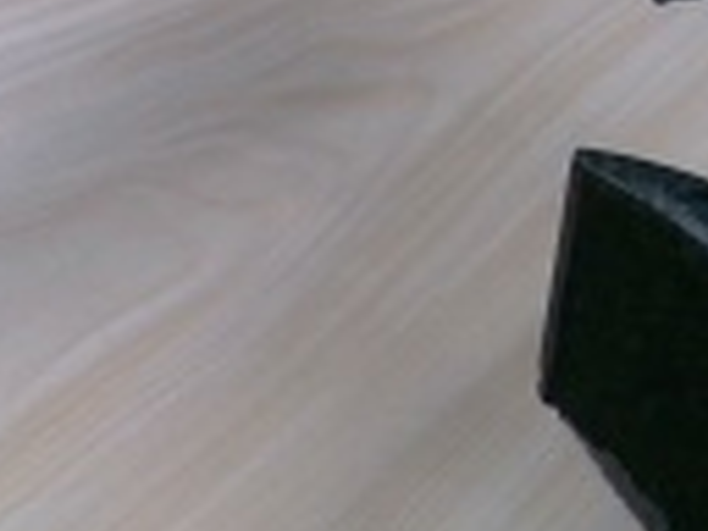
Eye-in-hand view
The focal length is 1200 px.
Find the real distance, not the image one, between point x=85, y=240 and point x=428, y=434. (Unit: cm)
10.2 centimeters
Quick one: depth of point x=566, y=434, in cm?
35.2 centimeters
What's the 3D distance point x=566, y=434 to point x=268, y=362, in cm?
9.8 centimeters
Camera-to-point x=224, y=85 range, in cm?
32.8 centimeters
